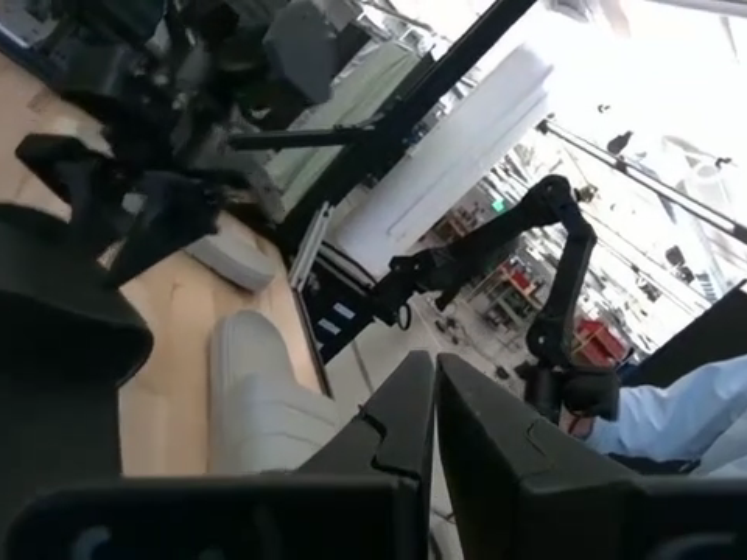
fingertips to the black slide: 25.4 centimetres
